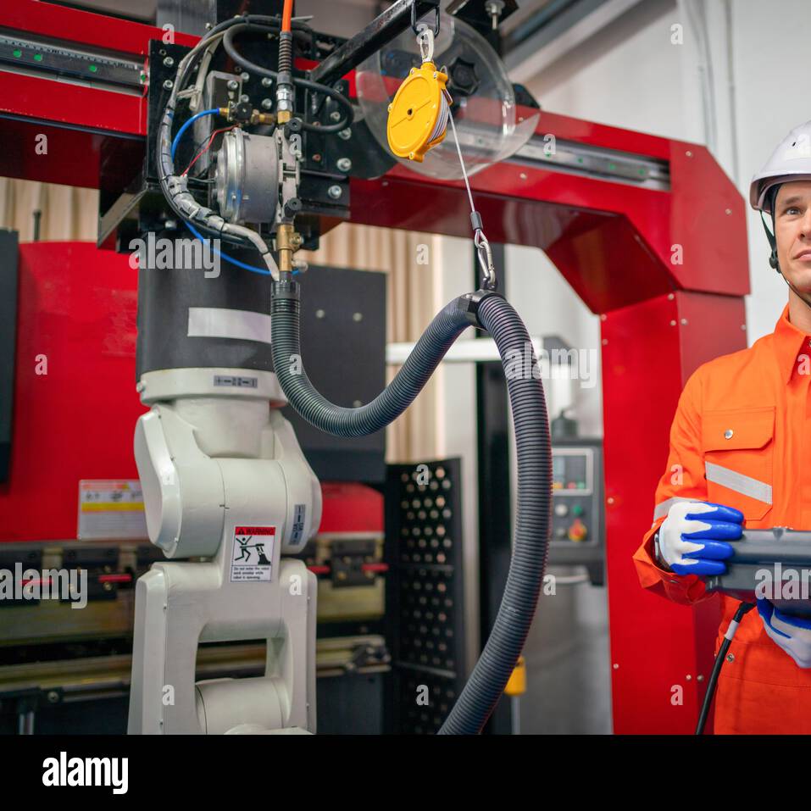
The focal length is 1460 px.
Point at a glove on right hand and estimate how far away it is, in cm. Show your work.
Position in the image: (698, 536)
Edge pixels: (660, 554), (741, 516)
Apparent size = √((741 − 660)² + (554 − 516)²) = 89 px
Real size ≈ 12.9 cm
Distance from the camera = focal length × real size ÷ apparent size = 1460 × 12.9 ÷ 89 = 211.6 cm
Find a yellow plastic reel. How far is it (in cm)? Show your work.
Position in the image: (419, 113)
Edge pixels: (406, 157), (432, 63)
Apparent size = √((432 − 406)² + (157 − 63)²) = 98 px
Real size ≈ 14.8 cm
Distance from the camera = focal length × real size ÷ apparent size = 1460 × 14.8 ÷ 98 = 220.5 cm
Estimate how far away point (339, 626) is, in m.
3.193
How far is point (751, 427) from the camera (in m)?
2.446
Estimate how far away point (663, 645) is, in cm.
291.7
